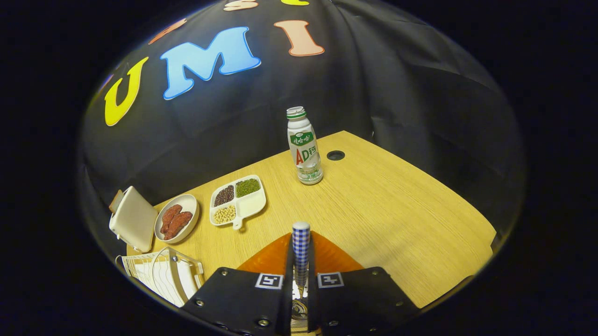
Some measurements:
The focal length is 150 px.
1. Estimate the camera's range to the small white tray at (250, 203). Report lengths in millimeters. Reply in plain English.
The distance between the lens and the small white tray at (250, 203) is 323 mm.
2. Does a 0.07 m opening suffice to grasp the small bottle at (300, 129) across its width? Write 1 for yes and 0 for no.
1
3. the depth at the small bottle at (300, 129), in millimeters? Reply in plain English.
Along the camera's viewing axis, the small bottle at (300, 129) is 269 mm out.
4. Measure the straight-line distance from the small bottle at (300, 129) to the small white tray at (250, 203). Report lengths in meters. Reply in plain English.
The distance of the small bottle at (300, 129) from the small white tray at (250, 203) is about 0.21 m.
